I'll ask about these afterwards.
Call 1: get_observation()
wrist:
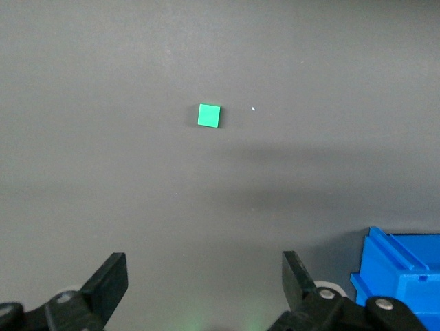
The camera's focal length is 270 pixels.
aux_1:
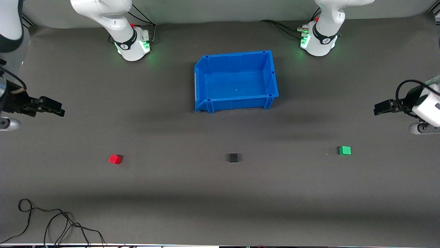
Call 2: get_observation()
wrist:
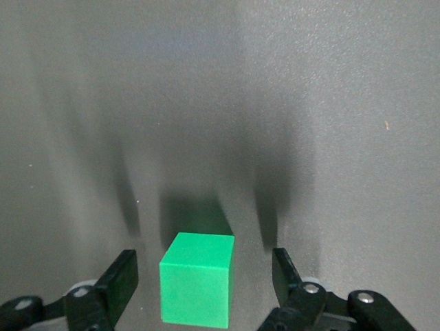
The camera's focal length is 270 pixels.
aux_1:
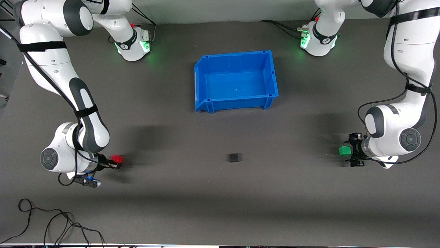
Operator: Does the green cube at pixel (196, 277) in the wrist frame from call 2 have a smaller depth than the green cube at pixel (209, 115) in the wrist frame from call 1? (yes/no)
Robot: Yes
